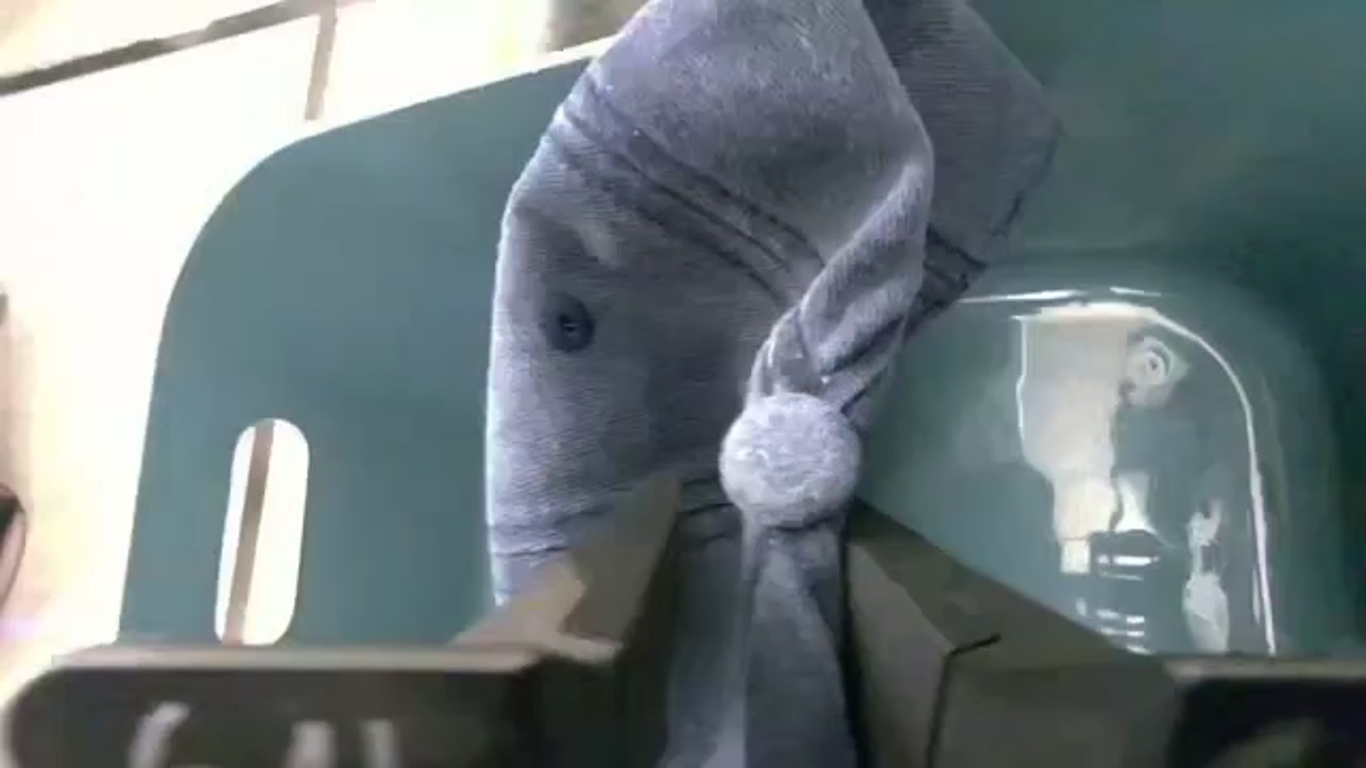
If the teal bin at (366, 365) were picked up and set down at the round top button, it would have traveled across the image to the right.
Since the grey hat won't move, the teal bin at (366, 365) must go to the right in the image to meet it.
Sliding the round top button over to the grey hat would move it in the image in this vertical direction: up.
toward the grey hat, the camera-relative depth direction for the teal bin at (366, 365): closer
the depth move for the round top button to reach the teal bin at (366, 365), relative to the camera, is farther
